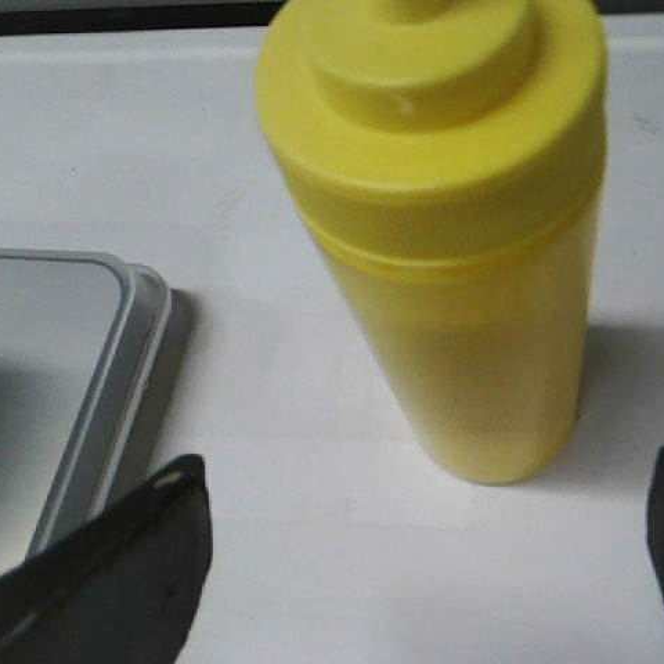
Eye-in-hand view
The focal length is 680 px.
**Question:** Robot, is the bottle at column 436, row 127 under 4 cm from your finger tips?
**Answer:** No

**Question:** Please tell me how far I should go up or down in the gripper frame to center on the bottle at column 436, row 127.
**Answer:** Up 6.1 cm

